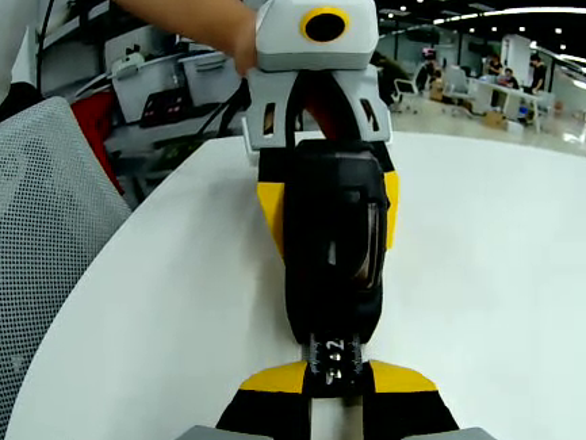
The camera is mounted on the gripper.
Q1. please estimate depth for the spot at pixel (287, 379)
Options: 9.0 centimeters | 4.9 centimeters
A1. 9.0 centimeters

Q2. Compute the norm of the vector from the spot at pixel (550, 85) to the spot at pixel (287, 379).
Options: 1088.2 centimeters | 604.7 centimeters | 336.1 centimeters
A2. 604.7 centimeters

Q3. What's the as-the-crow-flies distance from the spot at pixel (108, 259) to the spot at pixel (558, 111)?
Options: 581.1 centimeters | 2727.1 centimeters | 1258.9 centimeters
A3. 581.1 centimeters

Q4. The spot at pixel (558, 111) or the spot at pixel (108, 259): which one is nearer the camera?
Options: the spot at pixel (108, 259) | the spot at pixel (558, 111)
A4. the spot at pixel (108, 259)

Q5. Less than 13 centimeters from the camera: is that where the spot at pixel (157, 257) is?
Options: Yes | No
A5. No

Q6. What's the front-to-back distance from the spot at pixel (559, 303) to the spot at pixel (498, 27), relative to the camera?
Options: 1005.7 centimeters | 485.6 centimeters | 698.8 centimeters | 337.4 centimeters
A6. 337.4 centimeters

